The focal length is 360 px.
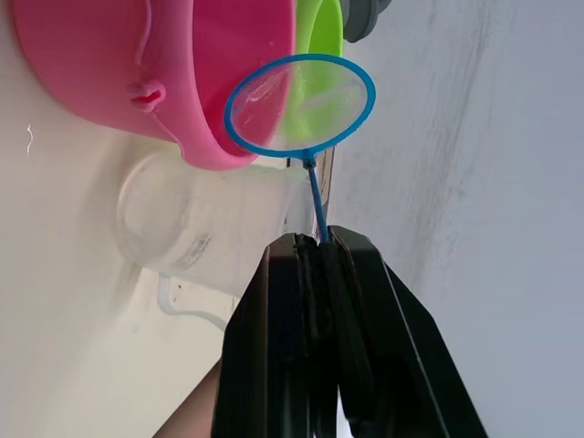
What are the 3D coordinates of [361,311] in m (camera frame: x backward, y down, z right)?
(-0.061, 0.016, 0.012)

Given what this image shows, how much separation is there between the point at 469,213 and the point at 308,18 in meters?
0.590

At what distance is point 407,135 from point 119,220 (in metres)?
0.599

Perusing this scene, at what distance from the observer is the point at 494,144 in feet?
2.113

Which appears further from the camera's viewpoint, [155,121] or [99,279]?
[99,279]

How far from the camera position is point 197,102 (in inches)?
4.89

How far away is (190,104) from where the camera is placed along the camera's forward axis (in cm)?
12.3

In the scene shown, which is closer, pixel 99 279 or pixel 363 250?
pixel 363 250

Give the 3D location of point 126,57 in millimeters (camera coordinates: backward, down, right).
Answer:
(-123, -55, -58)

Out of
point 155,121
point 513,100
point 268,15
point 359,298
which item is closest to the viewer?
point 359,298

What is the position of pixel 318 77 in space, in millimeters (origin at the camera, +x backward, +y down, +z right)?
(-186, -72, 13)

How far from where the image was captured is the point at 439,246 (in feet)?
2.400

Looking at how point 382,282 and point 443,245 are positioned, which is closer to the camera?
point 382,282

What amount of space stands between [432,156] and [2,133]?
0.675 meters

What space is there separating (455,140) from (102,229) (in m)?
0.639

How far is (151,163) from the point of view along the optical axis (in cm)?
23.3

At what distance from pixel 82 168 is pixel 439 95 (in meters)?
0.637

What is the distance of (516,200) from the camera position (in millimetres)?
657

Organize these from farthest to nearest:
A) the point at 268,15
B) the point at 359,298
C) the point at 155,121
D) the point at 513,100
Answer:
the point at 513,100, the point at 268,15, the point at 155,121, the point at 359,298

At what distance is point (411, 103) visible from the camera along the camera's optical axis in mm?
680

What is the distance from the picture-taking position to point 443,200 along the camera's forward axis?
706mm

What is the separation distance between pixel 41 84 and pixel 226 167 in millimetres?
93

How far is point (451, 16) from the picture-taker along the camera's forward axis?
0.625 metres
